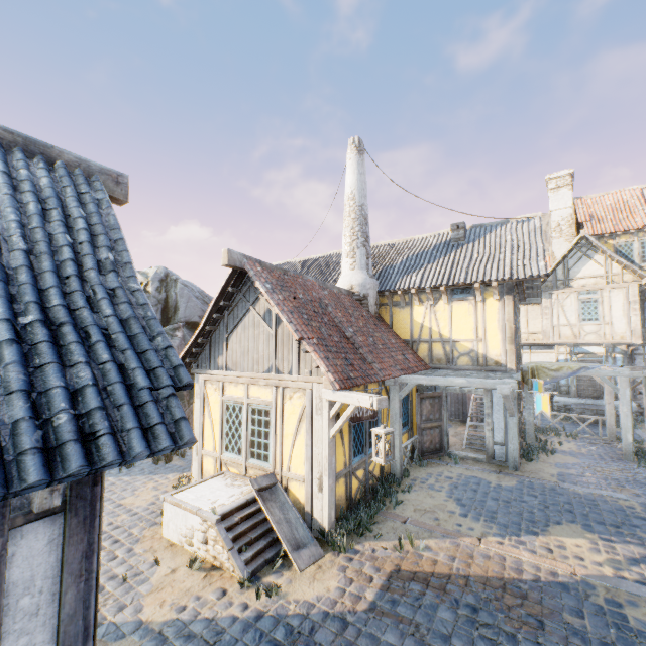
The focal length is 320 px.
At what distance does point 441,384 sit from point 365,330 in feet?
9.68

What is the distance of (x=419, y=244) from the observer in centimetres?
1437

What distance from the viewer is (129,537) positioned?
20.8 feet

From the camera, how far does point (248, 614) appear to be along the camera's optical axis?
14.8 ft

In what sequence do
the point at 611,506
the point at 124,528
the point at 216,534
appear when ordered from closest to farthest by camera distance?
the point at 216,534
the point at 124,528
the point at 611,506

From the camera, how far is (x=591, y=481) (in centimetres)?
902

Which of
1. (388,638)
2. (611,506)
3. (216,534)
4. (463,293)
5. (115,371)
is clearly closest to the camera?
(115,371)

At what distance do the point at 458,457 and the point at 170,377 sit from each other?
10804 millimetres

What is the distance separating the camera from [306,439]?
6.60 metres

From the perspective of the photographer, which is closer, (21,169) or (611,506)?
(21,169)

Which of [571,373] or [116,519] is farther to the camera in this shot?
[571,373]

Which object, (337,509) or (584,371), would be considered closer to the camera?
(337,509)

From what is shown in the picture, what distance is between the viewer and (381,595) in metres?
4.88

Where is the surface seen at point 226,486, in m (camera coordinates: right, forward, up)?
(-2.07, 6.95, -3.51)

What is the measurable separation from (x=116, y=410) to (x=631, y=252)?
23.5 meters

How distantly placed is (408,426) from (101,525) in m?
9.34

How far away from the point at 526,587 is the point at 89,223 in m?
7.90

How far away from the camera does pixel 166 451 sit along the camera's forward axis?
241 centimetres

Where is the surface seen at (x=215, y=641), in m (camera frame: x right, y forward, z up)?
(-1.36, 4.10, -4.04)

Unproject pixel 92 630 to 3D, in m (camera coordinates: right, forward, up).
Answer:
(-1.96, 2.74, -2.61)

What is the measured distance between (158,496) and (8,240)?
749 cm

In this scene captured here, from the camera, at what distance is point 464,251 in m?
12.3

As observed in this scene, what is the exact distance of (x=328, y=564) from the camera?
5.55 meters
